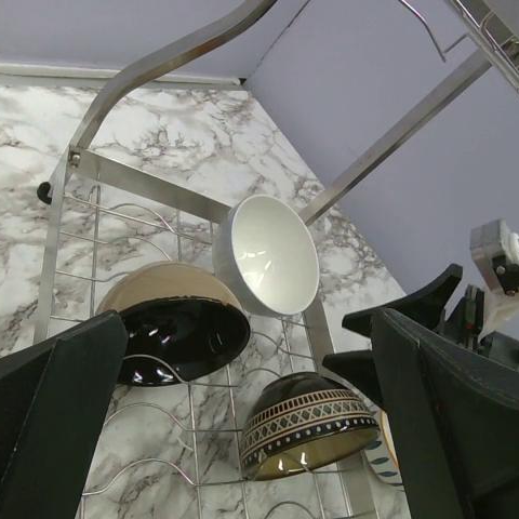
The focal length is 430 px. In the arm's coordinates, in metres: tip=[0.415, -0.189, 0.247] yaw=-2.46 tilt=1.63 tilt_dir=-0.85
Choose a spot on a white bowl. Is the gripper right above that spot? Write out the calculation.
White bowl: at (265, 253)
Spot straight below the gripper: (41, 483)
Gap right in the image ≈ 0.116 m
Gap up in the image ≈ 0.213 m
Image right, in the arm's axes = (cos(yaw), sin(yaw)) = (cos(-2.46), sin(-2.46)) = (-0.777, -0.630)
Image up, in the arm's axes = (-sin(yaw), cos(yaw)) = (0.630, -0.777)
Move = gap right * image right + gap up * image up = 0.116 * (-0.777, -0.630) + 0.213 * (0.630, -0.777) = (0.044, -0.239) m
Target = tip + move = (0.415, -0.189) + (0.044, -0.239) = (0.459, -0.428) m
Length of the move = sqrt(0.044^2 + (-0.239)^2) = 0.243 m
Lined up (within 0.02 m)? 0.243 >= 0.02, so no
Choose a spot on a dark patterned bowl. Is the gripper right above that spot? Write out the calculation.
Dark patterned bowl: at (308, 422)
Spot straight below the gripper: (41, 483)
Gap right in the image ≈ 0.133 m
Gap up in the image ≈ 0.035 m
Image right, in the arm's axes = (cos(yaw), sin(yaw)) = (cos(-2.46), sin(-2.46)) = (-0.777, -0.630)
Image up, in the arm's axes = (-sin(yaw), cos(yaw)) = (0.630, -0.777)
Move = gap right * image right + gap up * image up = 0.133 * (-0.777, -0.630) + 0.035 * (0.630, -0.777) = (-0.081, -0.111) m
Target = tip + move = (0.415, -0.189) + (-0.081, -0.111) = (0.334, -0.300) m
Length of the move = sqrt((-0.081)^2 + (-0.111)^2) = 0.137 m
Lined up (within 0.02 m)? 0.137 >= 0.02, so no
